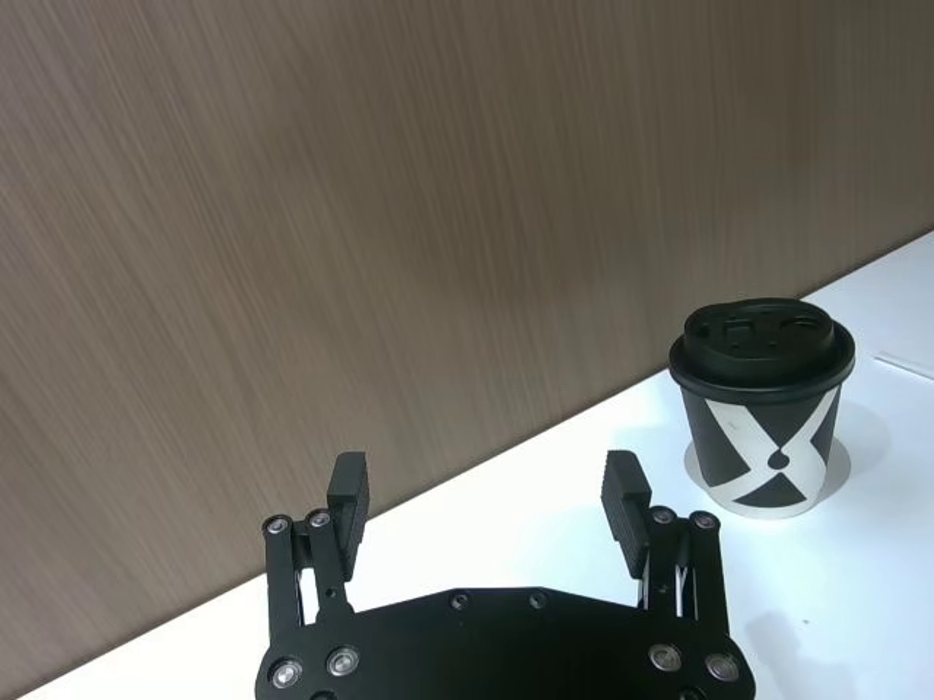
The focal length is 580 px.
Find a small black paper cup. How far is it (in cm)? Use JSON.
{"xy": [766, 410], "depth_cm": 28.1}
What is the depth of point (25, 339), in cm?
30.3
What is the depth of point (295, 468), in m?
0.389
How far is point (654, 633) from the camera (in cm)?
12.0
